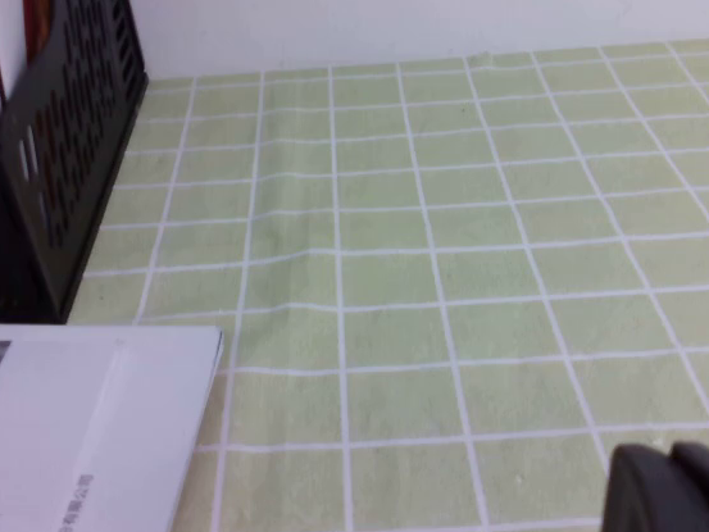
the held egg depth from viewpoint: no held egg visible
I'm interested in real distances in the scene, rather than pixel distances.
point [221, 233] / point [569, 499] distance: 21.6 cm
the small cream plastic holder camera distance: small cream plastic holder not visible
pixel of the holder: [69, 159]
est. distance point [500, 230] to point [260, 28]: 23.5 cm
